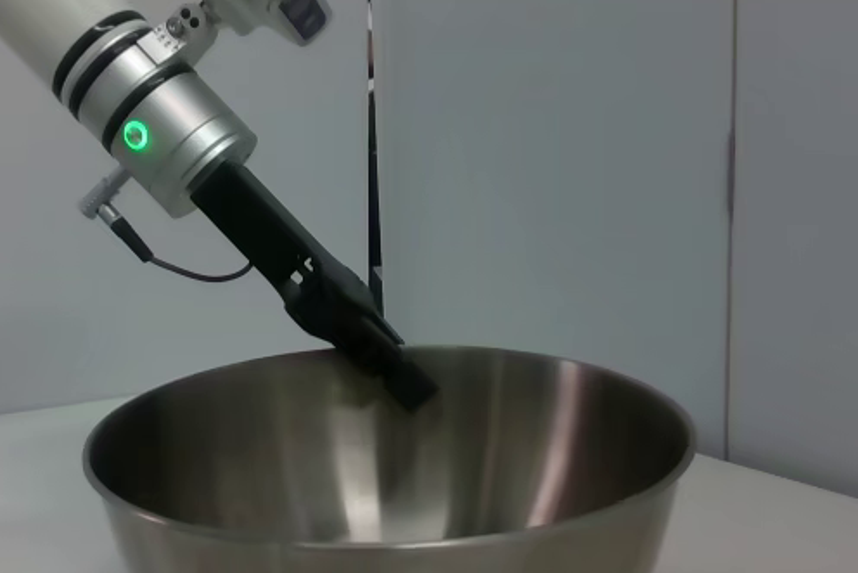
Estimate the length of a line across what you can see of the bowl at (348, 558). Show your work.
Physical span ~ 17.9 cm
Edges: (116, 535), (663, 535)
Apparent span = 663 - 116 = 547 px
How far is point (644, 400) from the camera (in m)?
0.42
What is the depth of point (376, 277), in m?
1.03
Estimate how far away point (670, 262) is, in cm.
68.9
